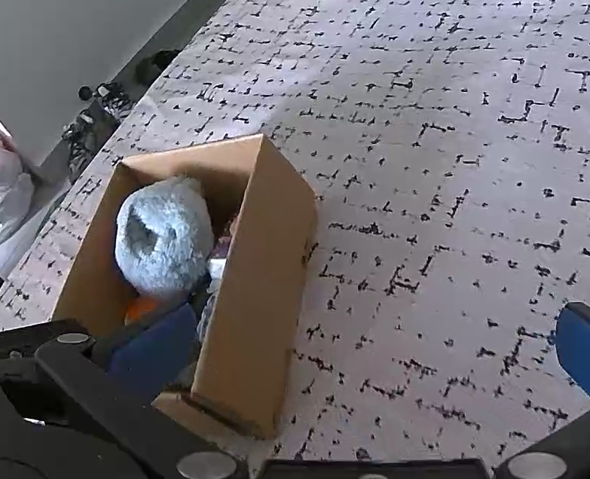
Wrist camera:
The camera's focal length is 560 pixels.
Give me the range from the camera to the spot at pixel (288, 29). Measure in millimetres. Answer in a sentence.
=> The estimated depth of the spot at pixel (288, 29) from the camera is 652 mm.
Is the distance from the camera to the spot at pixel (46, 188) greater than the distance to the spot at pixel (399, 99)? Return a boolean.
=> True
I wonder if the spot at pixel (470, 1) is further away from the camera than the spot at pixel (142, 262). Return a boolean.
=> True
